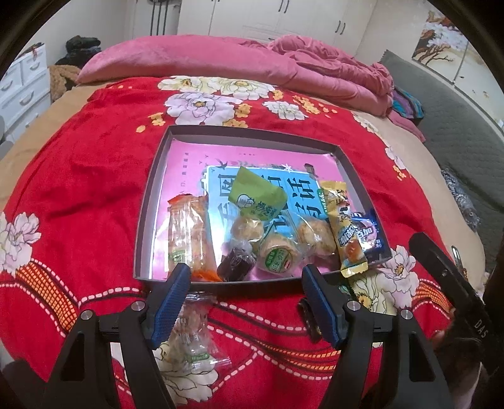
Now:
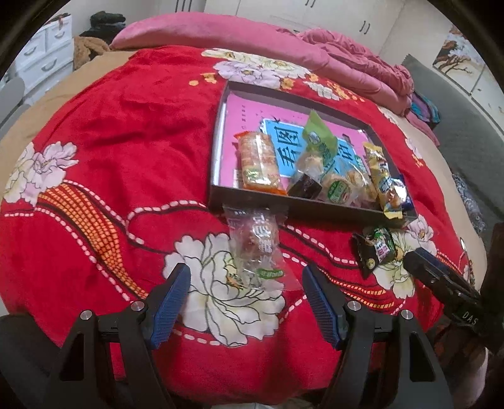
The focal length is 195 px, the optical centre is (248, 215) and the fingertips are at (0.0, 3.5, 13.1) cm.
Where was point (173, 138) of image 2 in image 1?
[114, 207]
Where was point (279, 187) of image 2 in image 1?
[205, 269]
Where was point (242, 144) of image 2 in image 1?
[171, 215]
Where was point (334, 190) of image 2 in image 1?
[273, 259]
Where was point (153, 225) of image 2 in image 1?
[96, 311]
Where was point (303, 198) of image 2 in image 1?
[228, 281]
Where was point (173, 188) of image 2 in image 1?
[109, 274]
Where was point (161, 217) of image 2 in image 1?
[102, 303]
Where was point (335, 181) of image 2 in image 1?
[273, 250]
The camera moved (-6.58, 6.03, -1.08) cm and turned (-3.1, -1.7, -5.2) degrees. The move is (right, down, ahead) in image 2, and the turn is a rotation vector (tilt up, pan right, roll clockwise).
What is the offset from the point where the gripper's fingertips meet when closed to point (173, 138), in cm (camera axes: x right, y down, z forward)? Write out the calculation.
Same point in image 1: (114, 207)
Lens distortion: too large to triangulate
Depth by eye: about 21.4 cm
Right of the camera: about -9.2 cm
Down from the camera: about -9.5 cm
From the fingertips = (right, down, depth) - fingertips = (-9.2, -9.5, 21.4) - (0.0, 3.5, 13.1) = (-9.2, -13.0, 8.3) cm
Would the fingertips close on that exact spot? no
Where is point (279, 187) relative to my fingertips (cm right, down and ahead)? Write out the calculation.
Same point in image 1: (205, 269)
Lens distortion: small
Corrected for the turn = (205, 269) rotated by (3.1, 1.7, 5.2) degrees = (207, 254)
Disparity in x = 207 - 279 = -72 px
Pixels from centre = 207 - 248 = -41 px
Depth = (focal length * move right - pixels from centre * move ahead) / disparity = (195 * (-6.58) - (-41) * (-1.08)) / (-72) = (-1283.1 - 44.28) / (-72) = -1327.38 / (-72) = 18.4 cm
Right of the camera = (x - centre x) * depth / focal length = (279 - 248) * 18.4 / 195 = 2.9 cm
Down from the camera = (y - centre y) * depth / focal length = (187 - 215) * 18.4 / 195 = -2.6 cm
From the fingertips = (right, down, depth) - fingertips = (2.9, -2.6, 18.4) - (0.0, 3.5, 13.1) = (2.9, -6.1, 5.3) cm
Would the fingertips close on that exact spot? no
